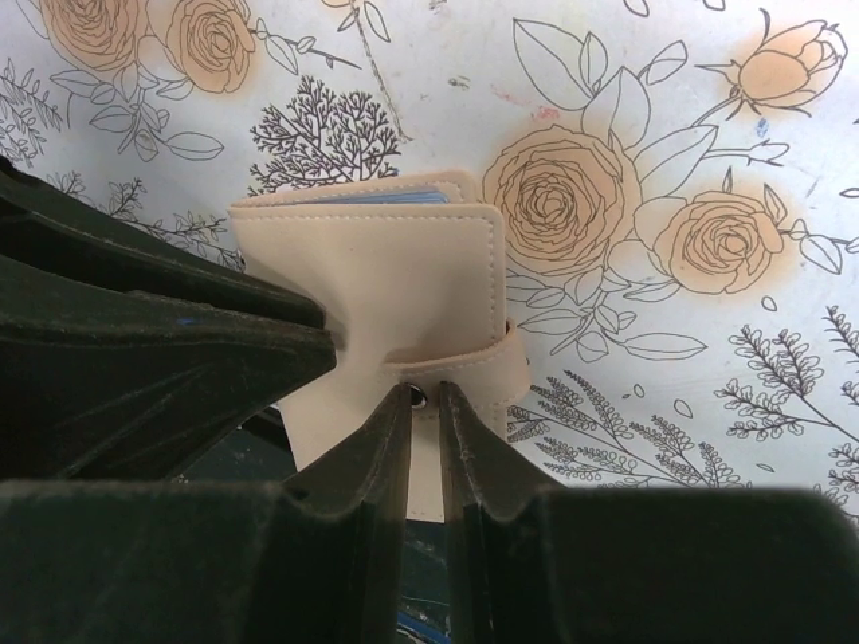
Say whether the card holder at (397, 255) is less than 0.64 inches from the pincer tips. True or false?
False

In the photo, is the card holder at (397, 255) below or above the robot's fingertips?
Above

